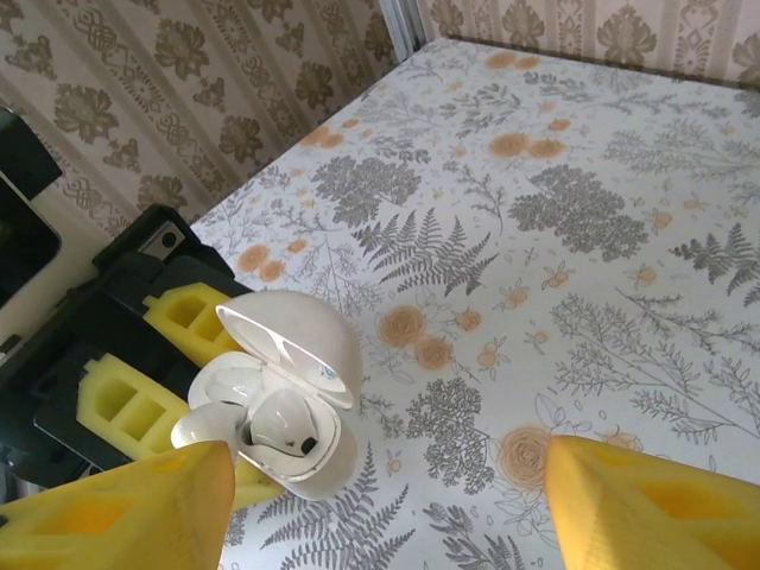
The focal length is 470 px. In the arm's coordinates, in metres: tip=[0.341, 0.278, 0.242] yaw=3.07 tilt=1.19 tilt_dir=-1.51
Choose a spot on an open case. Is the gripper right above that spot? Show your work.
Open case: at (310, 456)
Spot straight below the gripper: below the picture
Error right in the picture ≈ -0.023 m
Error up in the picture ≈ 0.007 m
Picture right, in the arm's axes = (cos(yaw), sin(yaw)) = (cos(3.07), sin(3.07)) = (-0.997, 0.072)
Picture up, in the arm's axes = (-sin(yaw), cos(yaw)) = (-0.072, -0.997)
Move = error right × picture right + error up × picture up = -0.023 × (-0.997, 0.072) + 0.007 × (-0.072, -0.997) = (0.022, -0.009) m
Target = tip + move = (0.341, 0.278) + (0.022, -0.009) = (0.363, 0.269) m
Length of the move = √(0.022² + (-0.009)²) = 0.024 m
Lined up (within 0.02 m)? 0.024 ≥ 0.02, so no
